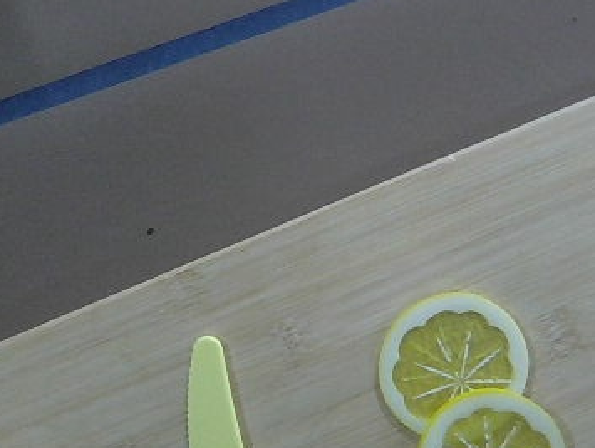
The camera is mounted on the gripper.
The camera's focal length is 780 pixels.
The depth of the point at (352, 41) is 32.4 centimeters.
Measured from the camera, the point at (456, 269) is 30.7 centimeters away.
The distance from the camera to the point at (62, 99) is 32.6 centimeters.
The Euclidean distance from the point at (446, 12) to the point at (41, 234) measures 19.1 centimeters.
